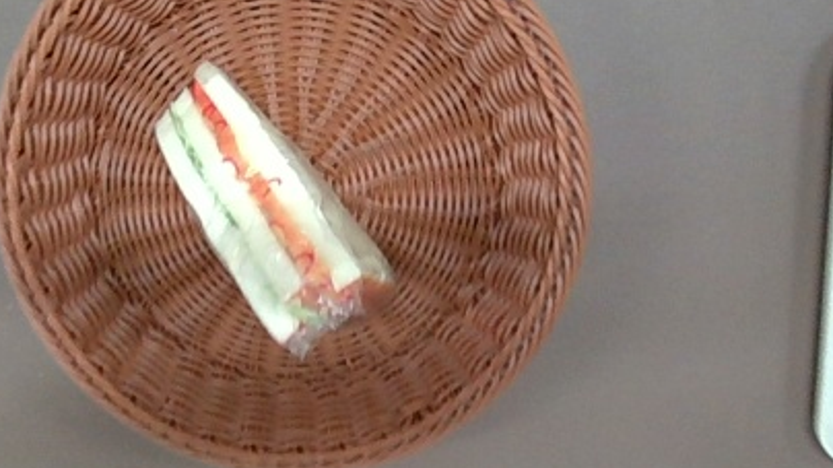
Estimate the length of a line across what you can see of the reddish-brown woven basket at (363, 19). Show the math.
True span ≈ 28.9 cm
Edges: (23, 40), (560, 308)
Apparent span = √((560 - 23)² + (308 - 40)²) = 600 px
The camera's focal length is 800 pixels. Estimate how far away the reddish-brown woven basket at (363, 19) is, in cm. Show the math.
Depth = focal length · true span / apparent span = 800 · 28.9 / 600 = 38.5 cm
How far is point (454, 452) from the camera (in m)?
0.489
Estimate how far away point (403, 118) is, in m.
0.418
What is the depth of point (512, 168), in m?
0.422
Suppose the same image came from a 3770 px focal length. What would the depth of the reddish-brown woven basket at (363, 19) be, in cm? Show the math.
Depth = focal length · true span / apparent span = 3770 · 28.9 / 600 = 181.6 cm
